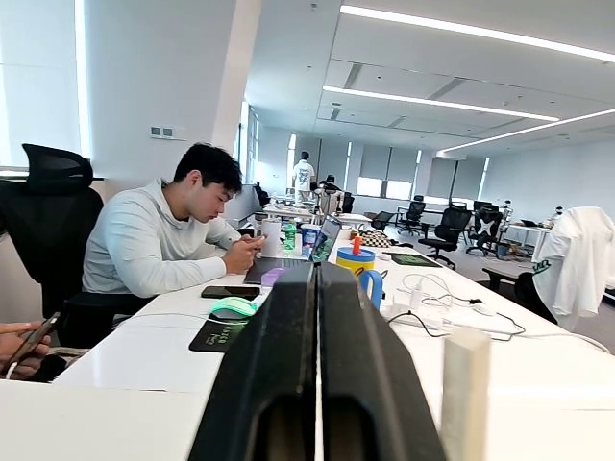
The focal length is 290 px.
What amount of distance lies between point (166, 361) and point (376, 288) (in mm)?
406

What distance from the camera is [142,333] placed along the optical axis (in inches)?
23.72

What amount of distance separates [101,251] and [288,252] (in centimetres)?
74.4

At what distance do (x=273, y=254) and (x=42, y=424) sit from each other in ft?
3.200

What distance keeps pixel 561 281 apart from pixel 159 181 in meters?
2.092

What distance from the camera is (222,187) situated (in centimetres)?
103.4

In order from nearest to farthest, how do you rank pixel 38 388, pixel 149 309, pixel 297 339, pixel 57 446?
pixel 297 339
pixel 57 446
pixel 38 388
pixel 149 309

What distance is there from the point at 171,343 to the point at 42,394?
202 mm

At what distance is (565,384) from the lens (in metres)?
0.573

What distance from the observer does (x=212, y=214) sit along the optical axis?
3.505ft

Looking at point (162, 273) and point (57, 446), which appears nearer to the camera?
point (57, 446)

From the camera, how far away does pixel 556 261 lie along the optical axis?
1.664 m

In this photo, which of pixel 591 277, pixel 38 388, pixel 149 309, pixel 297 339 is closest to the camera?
pixel 297 339

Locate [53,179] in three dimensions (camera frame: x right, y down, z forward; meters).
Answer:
(-0.966, -0.270, 1.077)

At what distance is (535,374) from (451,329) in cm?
19.6

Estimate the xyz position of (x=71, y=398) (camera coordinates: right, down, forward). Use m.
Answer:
(-0.345, 0.208, 0.411)

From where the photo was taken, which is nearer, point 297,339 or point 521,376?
point 297,339

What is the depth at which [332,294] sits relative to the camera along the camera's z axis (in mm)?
73

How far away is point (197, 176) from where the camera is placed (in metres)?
1.009

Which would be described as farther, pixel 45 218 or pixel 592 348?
pixel 45 218

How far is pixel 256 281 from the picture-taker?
3.151 ft

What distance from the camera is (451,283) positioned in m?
1.189

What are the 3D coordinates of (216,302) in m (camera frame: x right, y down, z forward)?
(-0.242, 0.126, 0.724)
